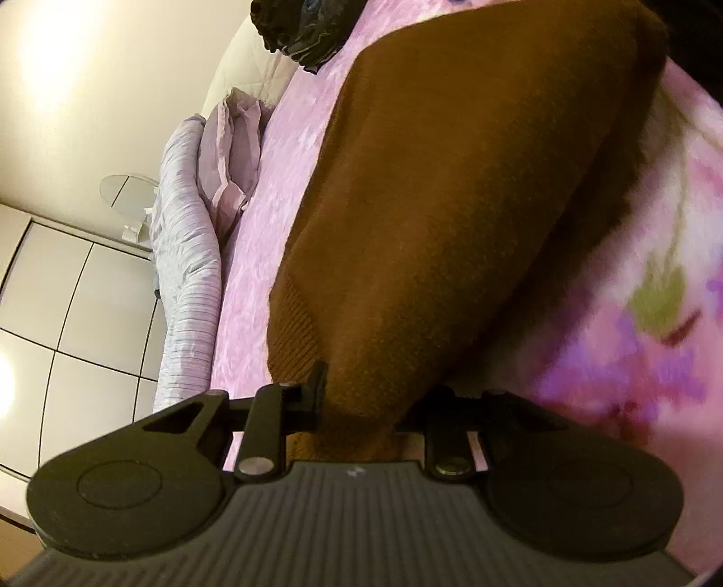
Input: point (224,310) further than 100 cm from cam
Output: no
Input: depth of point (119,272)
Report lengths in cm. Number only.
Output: 189.5
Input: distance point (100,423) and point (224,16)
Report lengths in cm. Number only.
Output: 220.0
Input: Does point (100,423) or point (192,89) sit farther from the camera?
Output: point (100,423)
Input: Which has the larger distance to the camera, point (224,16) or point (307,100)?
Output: point (224,16)
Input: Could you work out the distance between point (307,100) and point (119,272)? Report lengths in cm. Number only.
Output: 200.1
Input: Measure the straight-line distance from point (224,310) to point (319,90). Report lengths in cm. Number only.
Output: 51.6
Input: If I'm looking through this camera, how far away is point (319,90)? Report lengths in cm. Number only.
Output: 57.6
